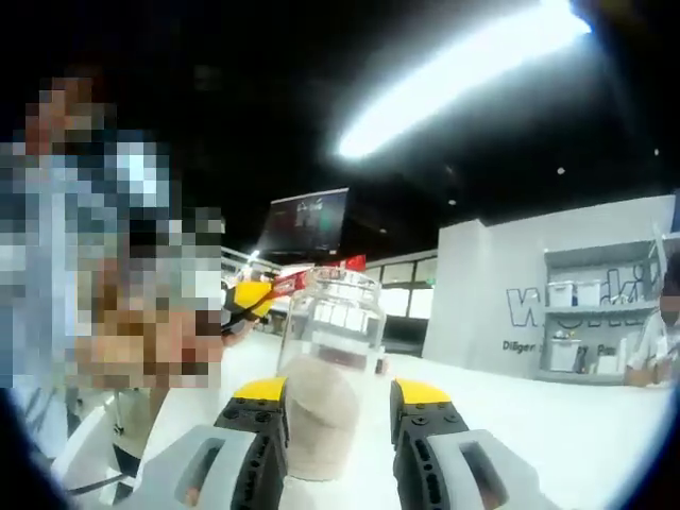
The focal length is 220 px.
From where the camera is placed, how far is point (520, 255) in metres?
2.125

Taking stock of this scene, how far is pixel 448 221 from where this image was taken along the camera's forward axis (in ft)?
9.931

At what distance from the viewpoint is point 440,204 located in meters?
2.749

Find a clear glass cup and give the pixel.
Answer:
[332,351]

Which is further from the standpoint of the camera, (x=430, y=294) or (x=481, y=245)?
(x=430, y=294)

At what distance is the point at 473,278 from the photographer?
8.245 ft

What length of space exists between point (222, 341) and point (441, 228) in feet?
11.175

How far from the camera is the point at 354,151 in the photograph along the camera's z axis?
79.63 inches

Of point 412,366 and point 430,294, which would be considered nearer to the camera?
point 412,366

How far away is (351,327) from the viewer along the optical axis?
135 millimetres

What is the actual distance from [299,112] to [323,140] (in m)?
0.463

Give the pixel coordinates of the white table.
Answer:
[553,425]

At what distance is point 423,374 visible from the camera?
0.713 metres

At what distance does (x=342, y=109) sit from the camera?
1752 mm

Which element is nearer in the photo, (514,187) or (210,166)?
(514,187)

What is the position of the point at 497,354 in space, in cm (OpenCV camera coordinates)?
(187.3, 94.9, 209.0)

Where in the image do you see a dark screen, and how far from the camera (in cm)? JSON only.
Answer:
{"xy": [308, 223], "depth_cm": 113.8}

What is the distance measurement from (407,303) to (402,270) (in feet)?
2.407

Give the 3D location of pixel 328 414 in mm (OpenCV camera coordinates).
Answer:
(-7, 89, 123)

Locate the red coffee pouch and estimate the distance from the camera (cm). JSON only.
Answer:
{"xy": [287, 285], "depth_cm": 24.0}

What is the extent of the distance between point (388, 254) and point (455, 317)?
7.929ft
